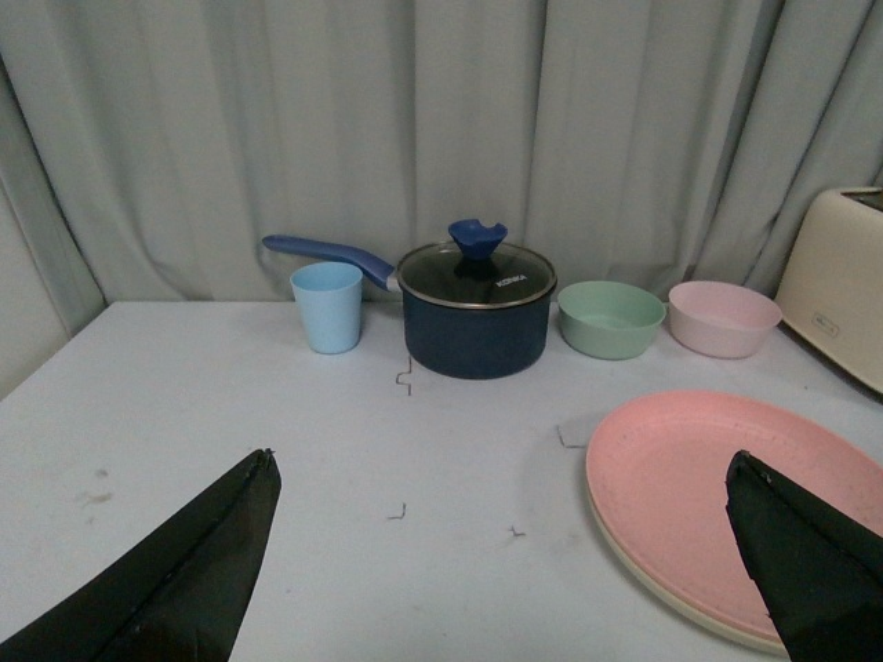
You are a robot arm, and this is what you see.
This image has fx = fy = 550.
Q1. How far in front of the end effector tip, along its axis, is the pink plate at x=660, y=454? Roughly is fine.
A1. 11 inches

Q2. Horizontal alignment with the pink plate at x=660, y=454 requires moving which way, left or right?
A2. Right

